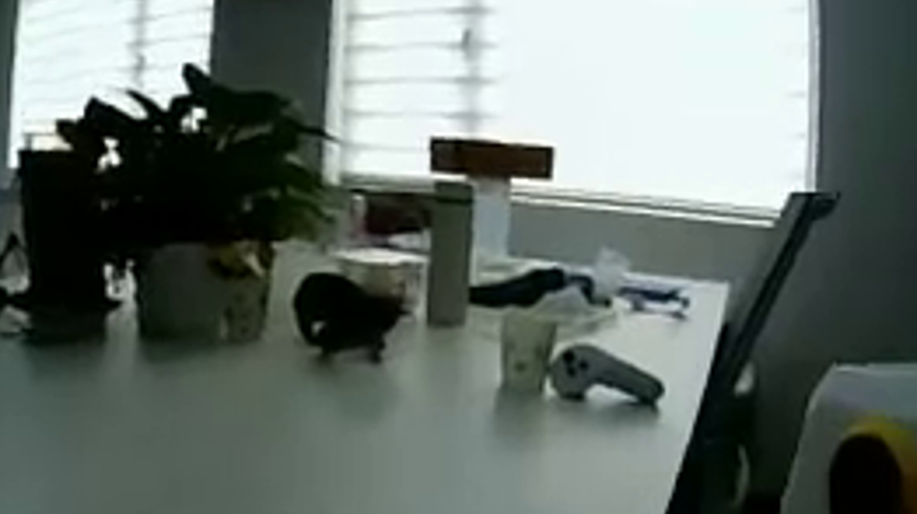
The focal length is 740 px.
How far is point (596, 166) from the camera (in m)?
2.242
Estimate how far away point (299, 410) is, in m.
0.711
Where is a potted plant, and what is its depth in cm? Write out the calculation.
Position in the image: (204, 173)
Edges: (176, 95), (265, 316)
Size in pixels = sqrt((265 - 176)^2 + (316 - 95)^2) = 238 px
Physical size: about 32.0 cm
Distance from the camera = focal length * physical size / size in pixels = 740 * 32.0 / 238 = 99.5 cm
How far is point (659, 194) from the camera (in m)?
2.137
